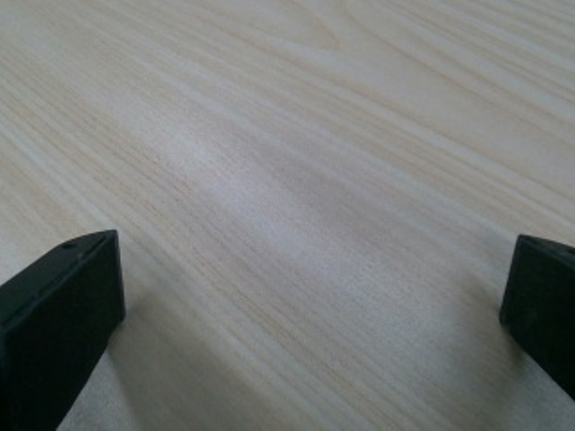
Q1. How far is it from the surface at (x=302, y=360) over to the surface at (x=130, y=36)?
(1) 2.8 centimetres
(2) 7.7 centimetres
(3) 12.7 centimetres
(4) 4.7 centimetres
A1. (3) 12.7 centimetres

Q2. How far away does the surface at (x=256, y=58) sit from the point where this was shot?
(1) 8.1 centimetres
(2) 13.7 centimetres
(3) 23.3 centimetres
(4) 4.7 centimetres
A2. (2) 13.7 centimetres

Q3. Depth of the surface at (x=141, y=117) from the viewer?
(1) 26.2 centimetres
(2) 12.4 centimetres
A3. (2) 12.4 centimetres

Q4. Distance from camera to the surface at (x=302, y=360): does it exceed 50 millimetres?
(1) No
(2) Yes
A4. (2) Yes

